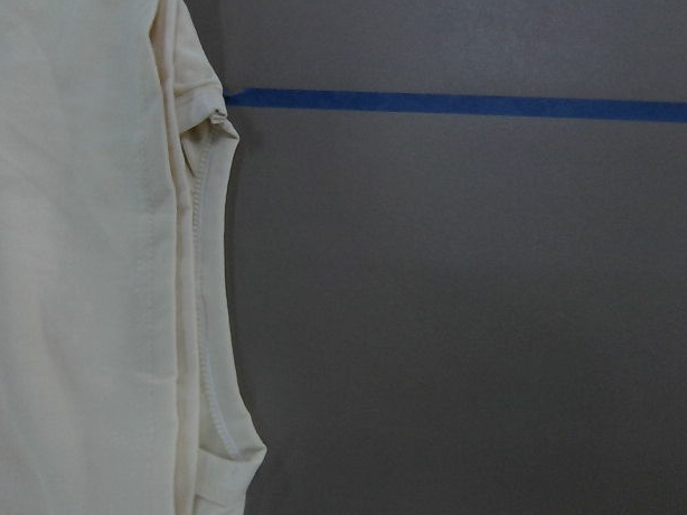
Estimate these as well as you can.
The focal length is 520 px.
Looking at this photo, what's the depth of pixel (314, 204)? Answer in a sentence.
The image puts pixel (314, 204) at a depth of 10.0 in.
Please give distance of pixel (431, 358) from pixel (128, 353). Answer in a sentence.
The estimated distance from pixel (128, 353) to pixel (431, 358) is 5.6 in.
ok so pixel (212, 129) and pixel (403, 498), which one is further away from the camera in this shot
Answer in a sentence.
Of pixel (212, 129) and pixel (403, 498), the camera is farther from pixel (212, 129).
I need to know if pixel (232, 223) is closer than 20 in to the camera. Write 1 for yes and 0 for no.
1
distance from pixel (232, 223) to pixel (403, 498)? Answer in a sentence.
The Euclidean distance from pixel (232, 223) to pixel (403, 498) measures 6.0 in.
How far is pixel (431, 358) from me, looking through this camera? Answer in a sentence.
The distance from the camera to pixel (431, 358) is 9.4 in.
